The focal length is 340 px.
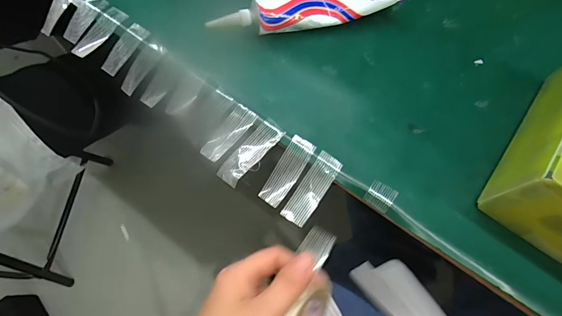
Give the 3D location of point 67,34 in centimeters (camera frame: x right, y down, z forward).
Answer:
(-20.1, -11.6, 30.8)

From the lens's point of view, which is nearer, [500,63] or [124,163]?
[500,63]

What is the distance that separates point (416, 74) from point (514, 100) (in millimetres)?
85

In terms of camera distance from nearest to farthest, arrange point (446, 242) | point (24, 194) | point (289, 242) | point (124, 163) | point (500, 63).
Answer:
point (446, 242)
point (500, 63)
point (24, 194)
point (289, 242)
point (124, 163)

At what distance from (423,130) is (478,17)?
0.466 ft

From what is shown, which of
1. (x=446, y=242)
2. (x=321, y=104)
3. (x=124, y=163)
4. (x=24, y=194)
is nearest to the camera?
(x=446, y=242)

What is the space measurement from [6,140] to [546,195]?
2.043 ft

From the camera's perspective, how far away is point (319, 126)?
0.903 ft

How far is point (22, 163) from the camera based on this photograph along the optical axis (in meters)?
0.494

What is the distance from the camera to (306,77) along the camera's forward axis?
29.0 centimetres

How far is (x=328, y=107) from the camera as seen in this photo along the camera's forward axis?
282 mm

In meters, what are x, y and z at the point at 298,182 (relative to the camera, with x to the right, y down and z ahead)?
(0.013, 0.019, 0.266)

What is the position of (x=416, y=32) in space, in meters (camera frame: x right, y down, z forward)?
(0.127, -0.118, 0.317)

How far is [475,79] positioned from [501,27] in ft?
0.229

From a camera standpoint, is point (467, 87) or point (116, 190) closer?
point (467, 87)

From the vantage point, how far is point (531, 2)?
0.338m

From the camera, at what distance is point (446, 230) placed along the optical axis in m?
0.255

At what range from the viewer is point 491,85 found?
0.997 ft

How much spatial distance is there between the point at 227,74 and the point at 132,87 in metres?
0.088

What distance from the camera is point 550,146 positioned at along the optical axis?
0.211 metres

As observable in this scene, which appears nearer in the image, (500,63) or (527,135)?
(527,135)

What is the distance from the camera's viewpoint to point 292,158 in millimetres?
269
